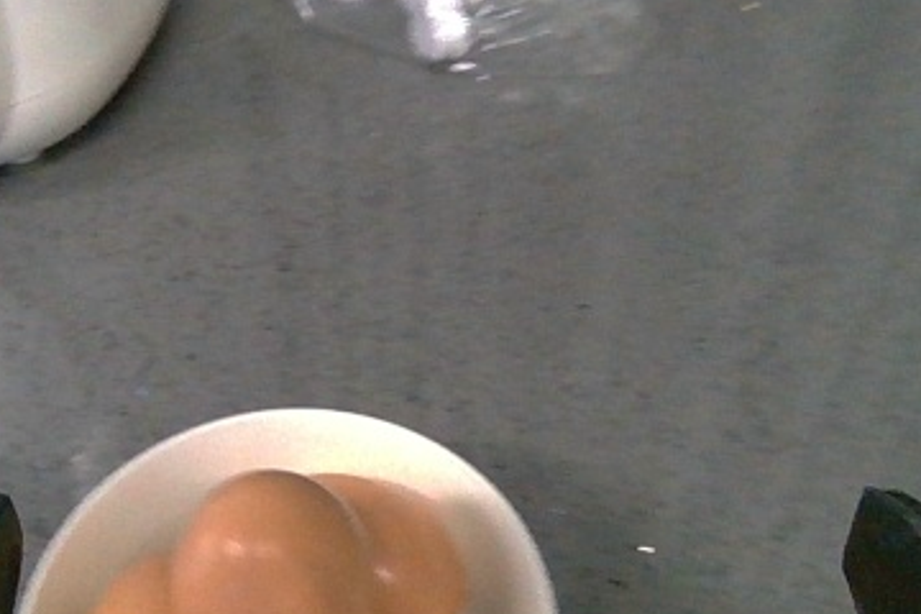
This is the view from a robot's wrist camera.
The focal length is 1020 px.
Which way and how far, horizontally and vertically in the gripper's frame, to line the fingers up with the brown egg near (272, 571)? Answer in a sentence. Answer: The alignment correction needed for the brown egg near (272, 571) in the gripper frame is 2.0 centimetres to the left and 7.4 centimetres down.
